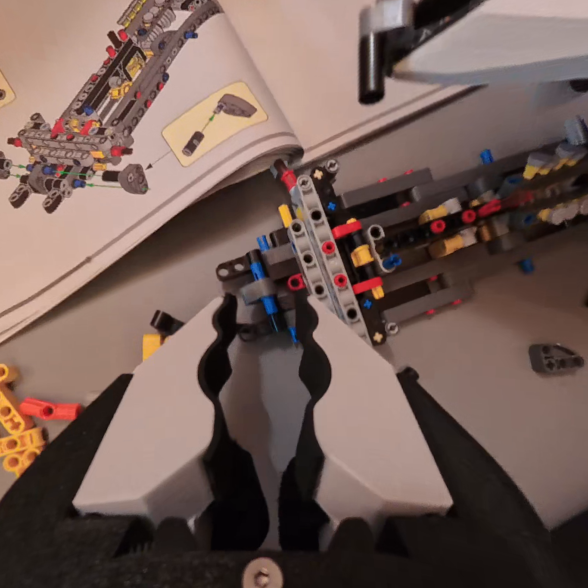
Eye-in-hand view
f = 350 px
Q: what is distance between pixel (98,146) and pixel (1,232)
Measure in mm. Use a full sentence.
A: Pixel (1,232) lies at a distance from pixel (98,146) of about 62 millimetres.
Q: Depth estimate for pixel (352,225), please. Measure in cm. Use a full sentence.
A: Pixel (352,225) appears at a camera distance of 16.8 centimetres.
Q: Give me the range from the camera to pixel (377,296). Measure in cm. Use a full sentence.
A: From where the picture was taken, pixel (377,296) is about 16.9 centimetres away.
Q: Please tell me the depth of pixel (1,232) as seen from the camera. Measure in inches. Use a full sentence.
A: From where the picture was taken, pixel (1,232) is about 6.4 inches away.
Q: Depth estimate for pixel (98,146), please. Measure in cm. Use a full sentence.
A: Along the camera's viewing axis, pixel (98,146) is 17.2 centimetres out.
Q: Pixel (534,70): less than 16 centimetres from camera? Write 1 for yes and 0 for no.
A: 1
